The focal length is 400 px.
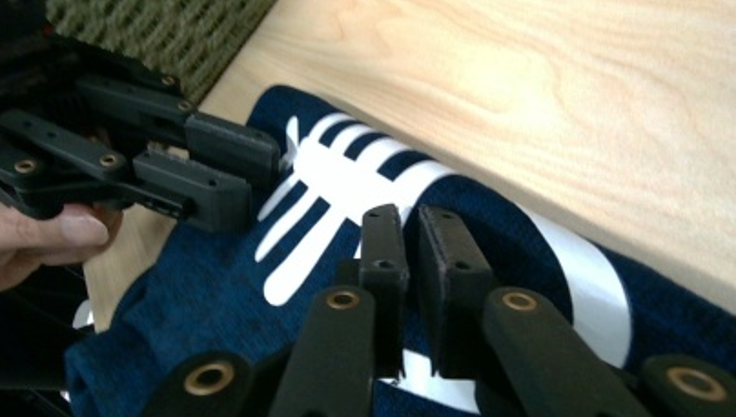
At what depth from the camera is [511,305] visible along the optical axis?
6.6 cm

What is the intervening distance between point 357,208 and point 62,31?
0.735 ft

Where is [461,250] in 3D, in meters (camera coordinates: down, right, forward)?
(0.008, 0.018, 0.077)

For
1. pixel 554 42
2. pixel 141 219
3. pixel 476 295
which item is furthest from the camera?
pixel 141 219

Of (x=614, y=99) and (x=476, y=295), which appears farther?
(x=614, y=99)

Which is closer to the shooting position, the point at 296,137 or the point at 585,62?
the point at 585,62

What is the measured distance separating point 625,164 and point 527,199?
0.094ft

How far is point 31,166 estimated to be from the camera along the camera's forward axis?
0.131 meters

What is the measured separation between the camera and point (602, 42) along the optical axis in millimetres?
132

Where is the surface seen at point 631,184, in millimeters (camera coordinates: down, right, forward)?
(-7, 75, 112)

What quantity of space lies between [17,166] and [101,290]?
17.1 centimetres

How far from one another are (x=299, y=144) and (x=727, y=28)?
0.145m

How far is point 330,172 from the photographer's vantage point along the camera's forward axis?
5.81 inches

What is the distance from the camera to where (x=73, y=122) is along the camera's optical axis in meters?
0.174

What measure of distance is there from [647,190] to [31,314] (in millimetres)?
520

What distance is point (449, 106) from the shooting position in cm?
15.9

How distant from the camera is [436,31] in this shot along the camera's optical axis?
7.05 inches

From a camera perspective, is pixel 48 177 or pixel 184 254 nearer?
pixel 48 177

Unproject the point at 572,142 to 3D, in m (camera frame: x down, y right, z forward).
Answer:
(-0.021, 0.065, 0.126)

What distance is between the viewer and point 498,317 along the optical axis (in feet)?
0.206

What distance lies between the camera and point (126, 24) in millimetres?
238

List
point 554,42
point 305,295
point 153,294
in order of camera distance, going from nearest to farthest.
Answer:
point 305,295, point 554,42, point 153,294

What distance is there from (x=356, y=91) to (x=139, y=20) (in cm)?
15.3
